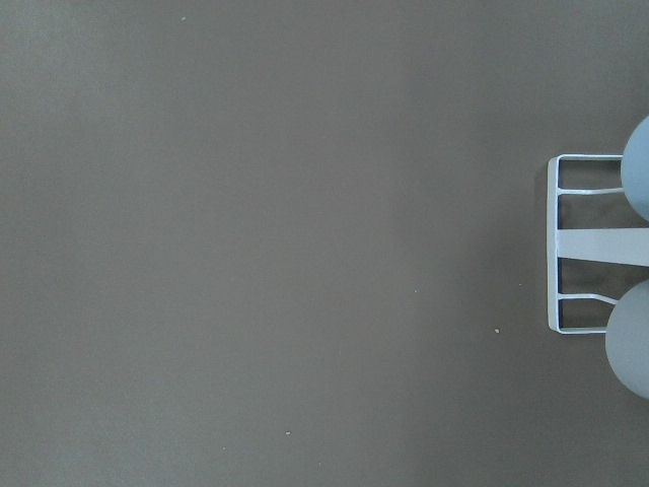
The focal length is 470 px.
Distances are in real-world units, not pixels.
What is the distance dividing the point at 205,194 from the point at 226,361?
0.129 meters

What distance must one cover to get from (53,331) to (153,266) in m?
0.093

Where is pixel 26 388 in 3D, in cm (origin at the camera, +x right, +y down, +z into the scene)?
(-23.2, 11.0, 36.5)

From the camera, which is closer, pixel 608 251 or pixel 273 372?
pixel 608 251

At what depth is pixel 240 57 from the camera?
1.176 feet

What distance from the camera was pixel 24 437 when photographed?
36.6 centimetres

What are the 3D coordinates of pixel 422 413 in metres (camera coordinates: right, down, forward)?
(0.075, 0.128, 0.361)

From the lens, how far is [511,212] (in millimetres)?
358

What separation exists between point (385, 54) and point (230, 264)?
19.8 centimetres

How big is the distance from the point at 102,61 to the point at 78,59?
1.9cm

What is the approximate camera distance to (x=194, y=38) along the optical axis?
359 mm

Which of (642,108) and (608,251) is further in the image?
(642,108)

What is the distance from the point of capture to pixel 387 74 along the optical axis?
0.357 metres

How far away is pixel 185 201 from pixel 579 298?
0.309 m

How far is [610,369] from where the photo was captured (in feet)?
1.176

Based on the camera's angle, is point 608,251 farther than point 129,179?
No

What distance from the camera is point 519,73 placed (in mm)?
356

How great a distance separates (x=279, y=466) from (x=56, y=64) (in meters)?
0.353

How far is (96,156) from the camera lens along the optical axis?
14.21 inches

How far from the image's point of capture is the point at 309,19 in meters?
0.357

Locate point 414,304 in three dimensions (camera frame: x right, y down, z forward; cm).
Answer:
(6.8, 4.5, 36.0)
